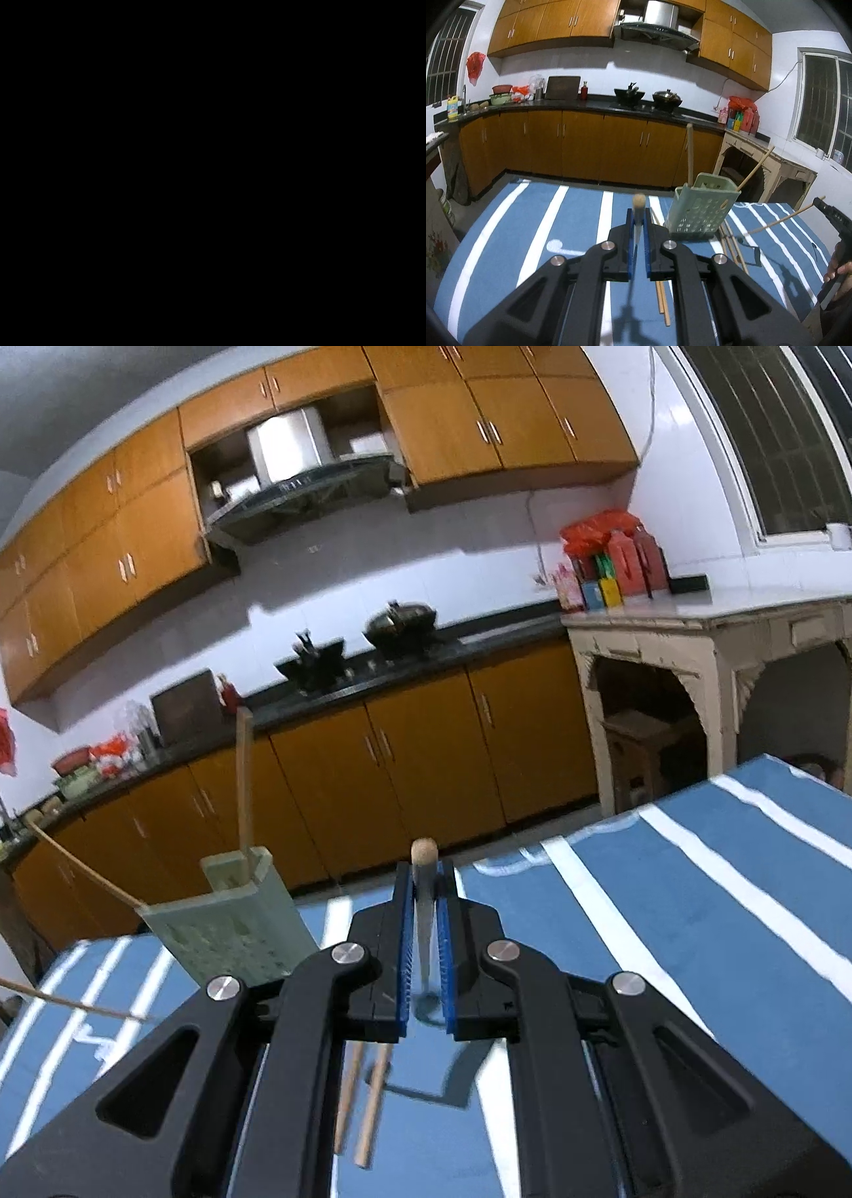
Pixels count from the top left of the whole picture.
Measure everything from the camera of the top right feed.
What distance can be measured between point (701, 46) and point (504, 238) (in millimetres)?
1974

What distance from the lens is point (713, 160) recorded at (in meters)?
1.58

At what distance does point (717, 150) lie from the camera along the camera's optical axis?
153.3 cm

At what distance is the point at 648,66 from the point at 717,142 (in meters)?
1.16

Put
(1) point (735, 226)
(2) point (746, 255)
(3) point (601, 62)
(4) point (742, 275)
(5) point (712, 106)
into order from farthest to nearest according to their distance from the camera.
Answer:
(5) point (712, 106)
(3) point (601, 62)
(1) point (735, 226)
(2) point (746, 255)
(4) point (742, 275)

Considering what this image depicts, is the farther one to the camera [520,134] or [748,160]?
[748,160]

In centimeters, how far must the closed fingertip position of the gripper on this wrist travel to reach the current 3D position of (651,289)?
18.9

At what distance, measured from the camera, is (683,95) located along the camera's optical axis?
1792 mm

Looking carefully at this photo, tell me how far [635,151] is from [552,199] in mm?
1151

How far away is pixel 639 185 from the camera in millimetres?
1694

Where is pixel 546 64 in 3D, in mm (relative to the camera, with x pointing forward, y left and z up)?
(1431, 1123, 1335)

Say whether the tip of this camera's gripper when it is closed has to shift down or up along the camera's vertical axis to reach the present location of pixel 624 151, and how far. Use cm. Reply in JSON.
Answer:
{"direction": "up", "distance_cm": 23.6}

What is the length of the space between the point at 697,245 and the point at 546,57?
2299 mm

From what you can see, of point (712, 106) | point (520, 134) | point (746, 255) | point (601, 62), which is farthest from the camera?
point (712, 106)

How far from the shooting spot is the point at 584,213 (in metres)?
0.37

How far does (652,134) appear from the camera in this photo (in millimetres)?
1423

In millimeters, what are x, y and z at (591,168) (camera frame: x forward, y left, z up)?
(1526, 446, 56)

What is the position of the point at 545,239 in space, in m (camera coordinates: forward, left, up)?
(0.271, 0.188, -0.132)

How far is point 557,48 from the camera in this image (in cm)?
135.8

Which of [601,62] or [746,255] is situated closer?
[746,255]

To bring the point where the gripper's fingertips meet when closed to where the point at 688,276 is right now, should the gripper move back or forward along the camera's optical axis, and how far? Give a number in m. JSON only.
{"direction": "back", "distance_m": 0.074}

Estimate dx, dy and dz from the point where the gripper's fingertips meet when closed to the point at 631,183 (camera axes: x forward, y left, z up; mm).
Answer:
(1525, 75, -65)

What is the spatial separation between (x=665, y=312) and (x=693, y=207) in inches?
7.95

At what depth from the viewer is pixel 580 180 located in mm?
1625

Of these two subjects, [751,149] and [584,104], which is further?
[584,104]

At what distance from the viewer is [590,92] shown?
5.505ft

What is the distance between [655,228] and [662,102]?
1.62 meters
